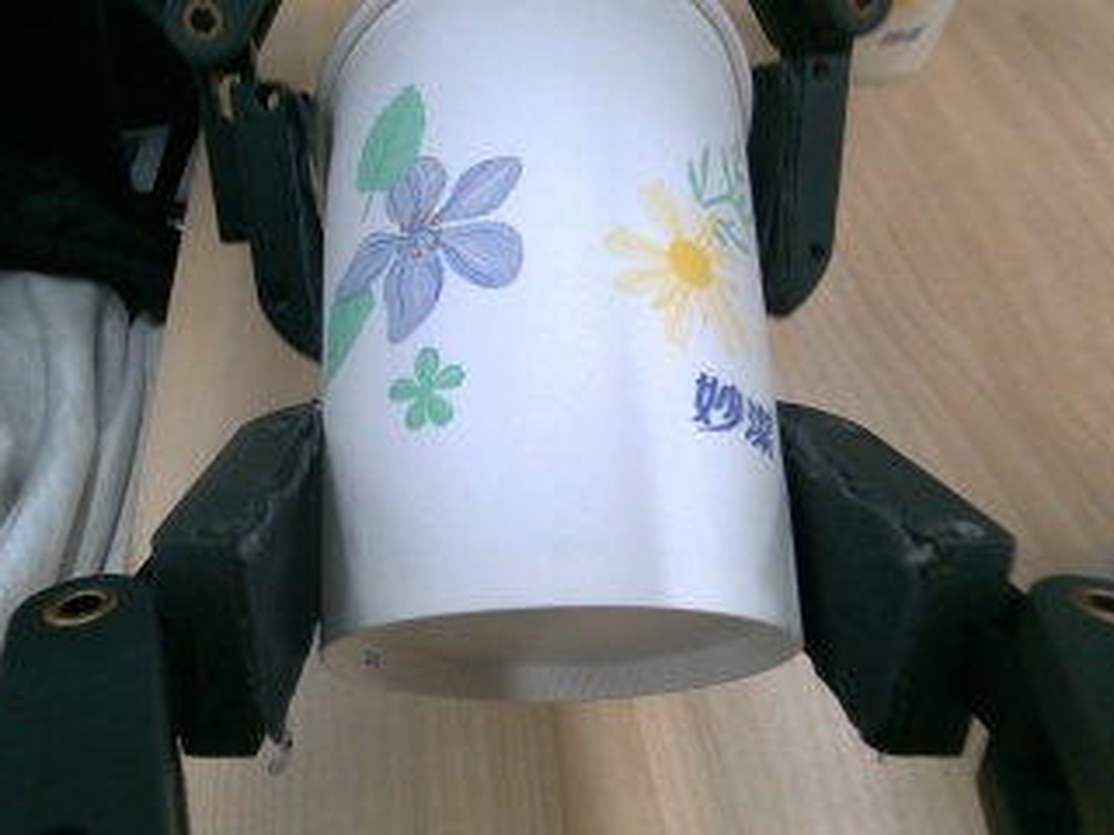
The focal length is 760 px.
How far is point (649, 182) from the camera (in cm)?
8.1
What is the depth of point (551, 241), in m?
0.077
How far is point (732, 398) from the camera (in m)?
0.078
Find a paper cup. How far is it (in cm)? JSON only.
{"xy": [558, 527], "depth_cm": 6.9}
